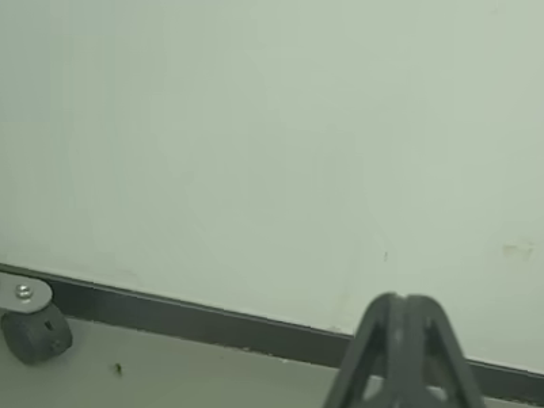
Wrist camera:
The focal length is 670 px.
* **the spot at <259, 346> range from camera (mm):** 790
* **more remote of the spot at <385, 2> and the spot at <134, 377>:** spot at <134, 377>
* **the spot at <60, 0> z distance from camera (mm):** 603
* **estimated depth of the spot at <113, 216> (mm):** 716
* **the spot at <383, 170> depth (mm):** 647
